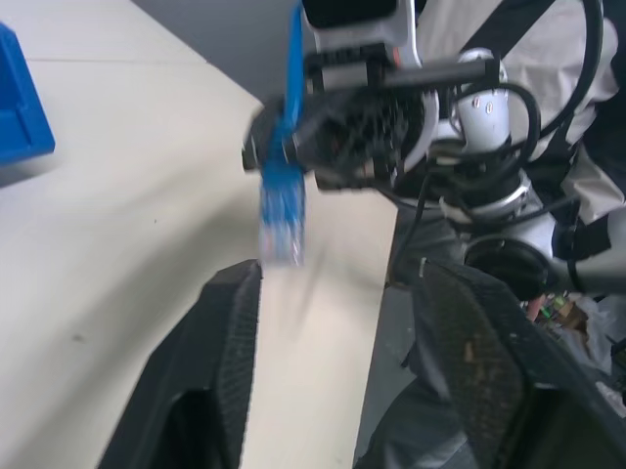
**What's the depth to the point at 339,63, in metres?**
0.166

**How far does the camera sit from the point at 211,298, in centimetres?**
7.8

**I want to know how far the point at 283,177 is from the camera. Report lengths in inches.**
6.3

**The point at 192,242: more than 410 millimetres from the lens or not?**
Nope

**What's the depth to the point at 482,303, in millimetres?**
74

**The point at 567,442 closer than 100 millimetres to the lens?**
Yep

